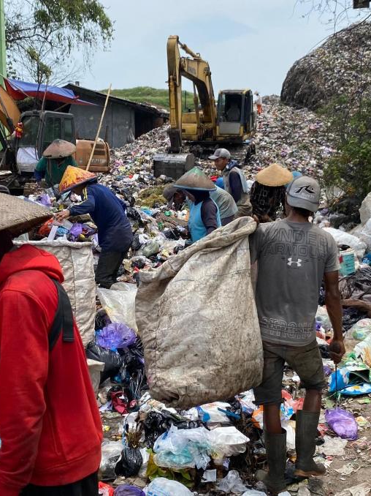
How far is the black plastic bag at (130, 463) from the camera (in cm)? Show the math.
Edge pixels: (128, 446), (128, 477)
True size ≈ 17.8 cm
Size in pixels = 477 - 446 = 31 px
Focal length ≈ 670 px
Depth = focal length × true size / size in pixels = 670 × 17.8 / 31 = 384.7 cm
